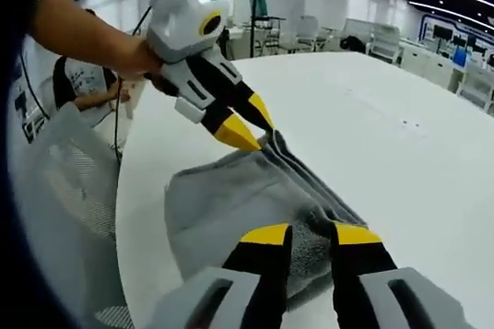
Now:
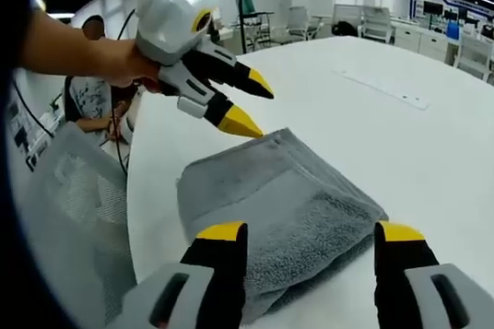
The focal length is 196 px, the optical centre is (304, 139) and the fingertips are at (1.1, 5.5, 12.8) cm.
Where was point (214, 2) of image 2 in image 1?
[225, 5]
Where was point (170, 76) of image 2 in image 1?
[172, 74]
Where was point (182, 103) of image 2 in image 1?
[180, 104]
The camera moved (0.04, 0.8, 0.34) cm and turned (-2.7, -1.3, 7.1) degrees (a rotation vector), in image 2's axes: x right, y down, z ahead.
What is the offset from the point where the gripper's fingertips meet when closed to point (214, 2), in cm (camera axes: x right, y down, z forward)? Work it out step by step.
In image 1: (225, 5)
Lens distortion: too large to triangulate
Depth by eye ≈ 14.9 cm
Right of the camera ≈ -9.3 cm
Down from the camera ≈ -14.1 cm
From the fingertips = (right, down, depth) - fingertips = (-9.3, -14.1, 14.9) - (1.1, 5.5, 12.8) = (-10.4, -19.6, 2.1) cm
Would the fingertips close on that exact spot? no
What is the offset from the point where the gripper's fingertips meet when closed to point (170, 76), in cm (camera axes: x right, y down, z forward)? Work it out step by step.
In image 1: (172, 74)
Lens distortion: too large to triangulate
Depth by eye ≈ 15.5 cm
Right of the camera ≈ -13.5 cm
Down from the camera ≈ -6.3 cm
From the fingertips = (right, down, depth) - fingertips = (-13.5, -6.3, 15.5) - (1.1, 5.5, 12.8) = (-14.6, -11.8, 2.7) cm
Would the fingertips close on that exact spot? no
